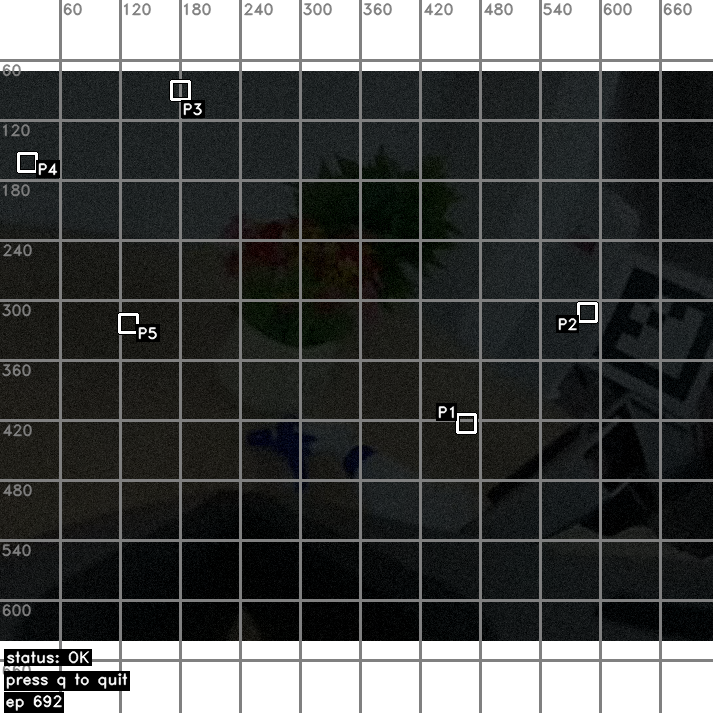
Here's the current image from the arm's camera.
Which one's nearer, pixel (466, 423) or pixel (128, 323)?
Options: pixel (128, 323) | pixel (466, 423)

pixel (128, 323)

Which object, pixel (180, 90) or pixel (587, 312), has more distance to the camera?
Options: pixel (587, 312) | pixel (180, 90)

pixel (587, 312)

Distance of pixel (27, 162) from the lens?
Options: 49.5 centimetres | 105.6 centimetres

49.5 centimetres

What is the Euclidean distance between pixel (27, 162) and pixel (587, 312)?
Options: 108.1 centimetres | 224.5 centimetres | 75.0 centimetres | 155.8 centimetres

224.5 centimetres

